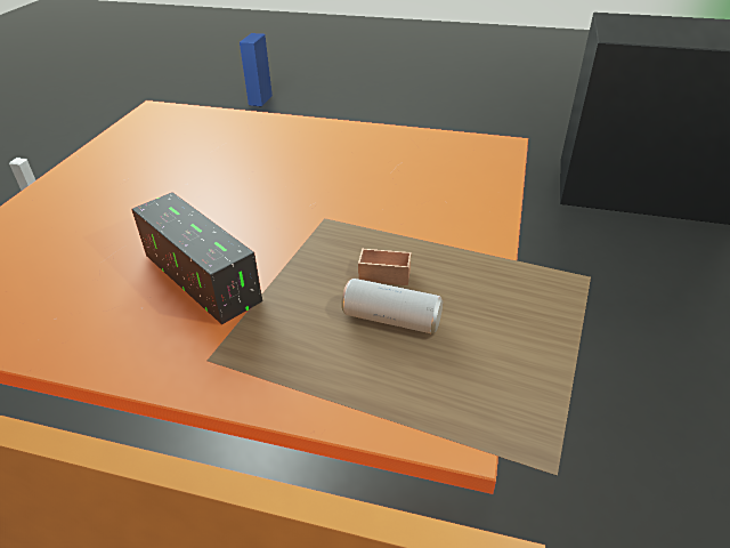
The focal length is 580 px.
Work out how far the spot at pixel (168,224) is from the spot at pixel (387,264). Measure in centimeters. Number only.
33.5
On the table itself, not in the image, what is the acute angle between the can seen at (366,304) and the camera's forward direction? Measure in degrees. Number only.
71
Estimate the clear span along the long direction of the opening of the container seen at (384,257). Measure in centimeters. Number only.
7.2
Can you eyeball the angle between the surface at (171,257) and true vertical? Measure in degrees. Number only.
0
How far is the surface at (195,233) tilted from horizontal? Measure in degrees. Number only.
0
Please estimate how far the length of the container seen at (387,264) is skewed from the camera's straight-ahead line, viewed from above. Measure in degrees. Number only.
81
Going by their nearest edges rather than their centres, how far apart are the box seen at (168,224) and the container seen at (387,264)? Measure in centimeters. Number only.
14.9
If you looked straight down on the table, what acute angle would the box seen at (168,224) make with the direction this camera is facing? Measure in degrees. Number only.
43
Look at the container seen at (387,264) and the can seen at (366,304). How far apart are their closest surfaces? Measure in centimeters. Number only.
4.1
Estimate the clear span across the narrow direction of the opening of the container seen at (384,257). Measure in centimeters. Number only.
3.3
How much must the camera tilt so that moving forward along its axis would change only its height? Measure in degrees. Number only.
51
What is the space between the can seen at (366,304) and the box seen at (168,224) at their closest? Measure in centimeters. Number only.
12.6
